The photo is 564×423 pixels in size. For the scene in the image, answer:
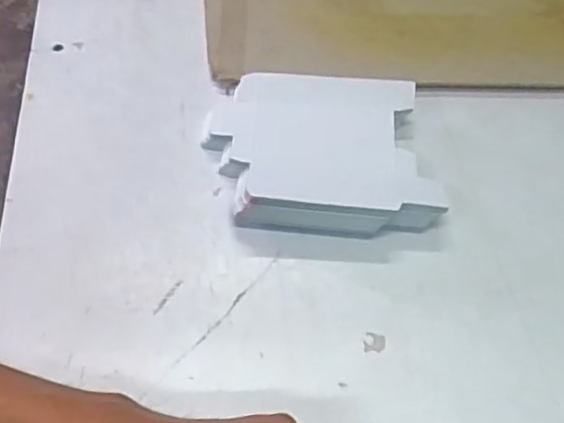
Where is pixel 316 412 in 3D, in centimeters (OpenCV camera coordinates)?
(1.9, 11.2, 33.5)

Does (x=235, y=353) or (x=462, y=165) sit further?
(x=462, y=165)

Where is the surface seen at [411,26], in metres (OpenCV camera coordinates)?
(0.111, -0.158, 0.513)

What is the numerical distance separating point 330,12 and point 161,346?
322 mm

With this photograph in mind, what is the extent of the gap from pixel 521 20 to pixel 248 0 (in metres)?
0.238

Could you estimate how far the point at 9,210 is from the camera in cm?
40.7

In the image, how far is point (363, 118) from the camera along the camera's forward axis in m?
0.421

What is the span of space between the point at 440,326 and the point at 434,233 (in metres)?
0.067

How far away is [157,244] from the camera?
0.394m

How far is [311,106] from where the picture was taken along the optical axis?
435 mm

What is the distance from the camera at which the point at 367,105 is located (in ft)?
1.405

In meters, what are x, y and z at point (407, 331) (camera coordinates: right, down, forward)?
(0.076, 0.072, 0.363)

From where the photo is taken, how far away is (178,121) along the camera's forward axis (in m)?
0.455

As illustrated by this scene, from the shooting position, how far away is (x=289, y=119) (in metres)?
0.432

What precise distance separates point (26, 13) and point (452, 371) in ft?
4.958

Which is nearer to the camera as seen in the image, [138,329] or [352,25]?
[138,329]

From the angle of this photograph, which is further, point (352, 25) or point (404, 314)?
point (352, 25)

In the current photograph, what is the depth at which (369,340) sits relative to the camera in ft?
1.180

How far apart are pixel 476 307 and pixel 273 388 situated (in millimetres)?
136

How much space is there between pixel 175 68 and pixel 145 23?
69 mm

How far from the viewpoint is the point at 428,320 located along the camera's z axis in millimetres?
367

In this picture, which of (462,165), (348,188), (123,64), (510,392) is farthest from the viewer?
(123,64)

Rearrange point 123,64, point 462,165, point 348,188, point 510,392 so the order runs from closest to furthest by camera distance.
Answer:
point 510,392 < point 348,188 < point 462,165 < point 123,64
